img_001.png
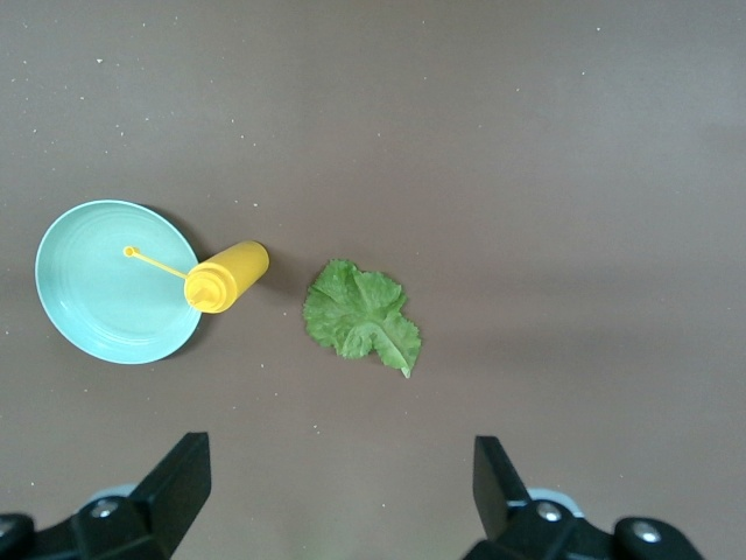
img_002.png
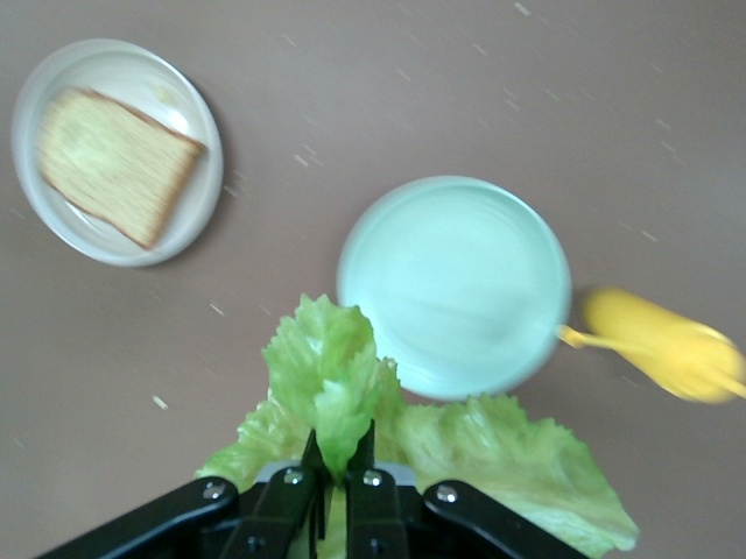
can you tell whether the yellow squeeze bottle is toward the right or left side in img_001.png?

left

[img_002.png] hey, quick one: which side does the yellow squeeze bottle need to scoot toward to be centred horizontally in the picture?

left

